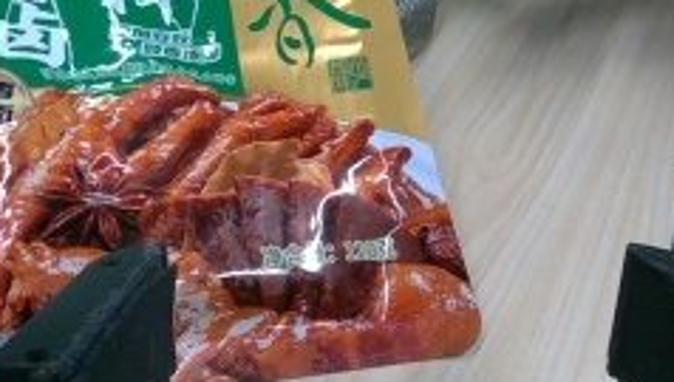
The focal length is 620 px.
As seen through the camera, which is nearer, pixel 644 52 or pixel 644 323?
pixel 644 323

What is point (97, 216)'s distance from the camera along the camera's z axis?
178mm

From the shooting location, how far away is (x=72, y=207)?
178mm

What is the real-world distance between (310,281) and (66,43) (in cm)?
11.1

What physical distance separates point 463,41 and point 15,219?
0.211 metres

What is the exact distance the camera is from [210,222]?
0.182 metres

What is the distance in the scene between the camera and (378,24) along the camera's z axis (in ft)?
0.742

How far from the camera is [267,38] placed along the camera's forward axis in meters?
0.218

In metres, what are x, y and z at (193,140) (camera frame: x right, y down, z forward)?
(-0.045, -0.016, 0.194)

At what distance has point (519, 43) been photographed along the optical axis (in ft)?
0.981

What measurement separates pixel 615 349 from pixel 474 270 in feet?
0.342

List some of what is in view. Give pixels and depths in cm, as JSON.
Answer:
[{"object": "snack bag", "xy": [165, 114], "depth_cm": 19.6}]

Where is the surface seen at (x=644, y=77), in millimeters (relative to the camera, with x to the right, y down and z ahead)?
(142, -52, 287)

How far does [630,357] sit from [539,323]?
0.098 m

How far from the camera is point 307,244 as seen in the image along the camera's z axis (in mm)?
186

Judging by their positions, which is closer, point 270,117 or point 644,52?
point 270,117

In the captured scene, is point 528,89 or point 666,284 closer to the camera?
point 666,284

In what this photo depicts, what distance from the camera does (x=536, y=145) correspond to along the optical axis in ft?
0.813
